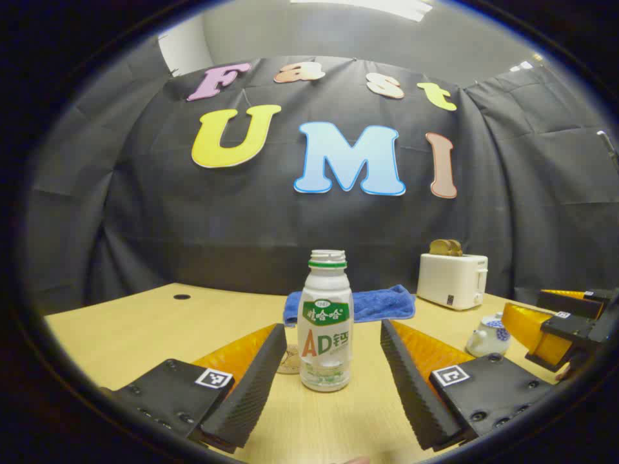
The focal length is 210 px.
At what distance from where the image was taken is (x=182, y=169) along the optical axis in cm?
57.7

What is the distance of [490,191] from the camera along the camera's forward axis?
578mm

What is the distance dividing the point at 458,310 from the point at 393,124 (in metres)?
0.662

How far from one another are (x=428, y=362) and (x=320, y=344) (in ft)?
0.391

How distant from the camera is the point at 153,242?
60.5cm

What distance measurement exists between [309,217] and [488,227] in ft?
2.225

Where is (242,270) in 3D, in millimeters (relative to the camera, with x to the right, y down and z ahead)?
(-203, 129, 597)

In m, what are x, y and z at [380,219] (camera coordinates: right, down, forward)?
(0.205, -0.043, 0.586)

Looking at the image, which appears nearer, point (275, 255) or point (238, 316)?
point (238, 316)

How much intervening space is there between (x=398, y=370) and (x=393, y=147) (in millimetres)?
659

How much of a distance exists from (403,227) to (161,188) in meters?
0.825

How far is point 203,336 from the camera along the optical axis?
0.916ft

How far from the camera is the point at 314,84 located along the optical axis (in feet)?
1.855

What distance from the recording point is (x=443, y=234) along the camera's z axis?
0.579m

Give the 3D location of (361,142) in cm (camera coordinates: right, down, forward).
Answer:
(15.0, -30.9, 56.6)

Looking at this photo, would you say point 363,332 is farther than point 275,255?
No

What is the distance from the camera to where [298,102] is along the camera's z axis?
57.0 centimetres

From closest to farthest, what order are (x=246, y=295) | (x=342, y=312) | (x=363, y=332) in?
1. (x=342, y=312)
2. (x=363, y=332)
3. (x=246, y=295)

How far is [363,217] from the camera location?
585 millimetres

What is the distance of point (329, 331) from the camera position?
17.0 centimetres

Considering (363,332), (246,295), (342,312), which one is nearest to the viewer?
(342,312)

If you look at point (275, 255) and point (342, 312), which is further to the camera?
point (275, 255)

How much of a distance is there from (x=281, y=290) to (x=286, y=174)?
0.380m
